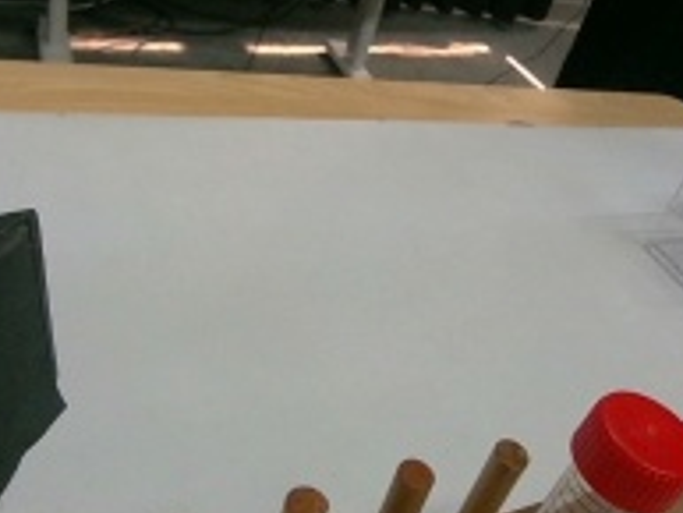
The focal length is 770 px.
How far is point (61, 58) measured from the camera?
169.5 centimetres

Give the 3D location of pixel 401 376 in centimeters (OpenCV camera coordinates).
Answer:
(2.5, 5.0, 32.6)

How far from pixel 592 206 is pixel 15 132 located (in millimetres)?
342

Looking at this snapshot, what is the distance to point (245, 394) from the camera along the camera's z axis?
11.75 inches

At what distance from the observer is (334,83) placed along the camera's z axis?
0.581 m

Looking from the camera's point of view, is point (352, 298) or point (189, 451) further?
point (352, 298)

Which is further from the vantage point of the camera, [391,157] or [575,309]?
[391,157]

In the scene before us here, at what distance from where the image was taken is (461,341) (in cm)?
35.3

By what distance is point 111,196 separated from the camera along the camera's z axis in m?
0.371

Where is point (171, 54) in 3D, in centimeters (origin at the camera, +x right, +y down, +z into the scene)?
(-41.8, -49.7, 187.4)

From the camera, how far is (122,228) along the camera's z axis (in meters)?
0.354

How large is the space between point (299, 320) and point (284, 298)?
1.4 cm

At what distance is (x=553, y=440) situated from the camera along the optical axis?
320 millimetres

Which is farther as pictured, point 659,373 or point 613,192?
point 613,192

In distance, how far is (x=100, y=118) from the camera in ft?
1.385

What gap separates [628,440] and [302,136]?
349 millimetres

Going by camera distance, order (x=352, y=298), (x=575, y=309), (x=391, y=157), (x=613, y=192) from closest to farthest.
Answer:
(x=352, y=298) < (x=575, y=309) < (x=391, y=157) < (x=613, y=192)

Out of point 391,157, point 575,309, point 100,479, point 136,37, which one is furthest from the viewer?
point 136,37

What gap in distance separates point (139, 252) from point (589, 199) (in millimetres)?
294

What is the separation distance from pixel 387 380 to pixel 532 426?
6.4 centimetres

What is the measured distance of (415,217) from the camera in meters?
0.425

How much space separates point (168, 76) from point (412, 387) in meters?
0.306

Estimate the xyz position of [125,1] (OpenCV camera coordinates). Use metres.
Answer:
(-0.576, -0.680, 2.022)
